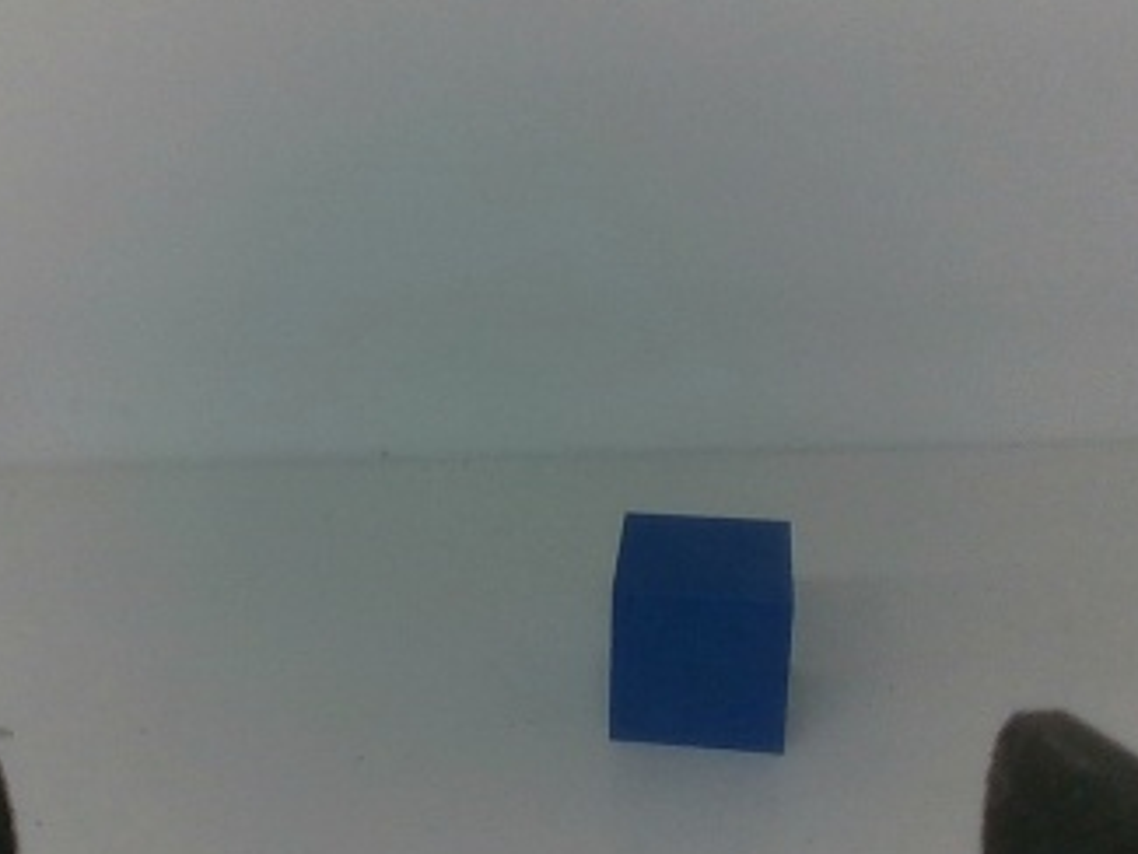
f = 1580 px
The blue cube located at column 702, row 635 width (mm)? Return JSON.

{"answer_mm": 51}

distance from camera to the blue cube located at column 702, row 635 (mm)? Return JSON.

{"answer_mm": 448}

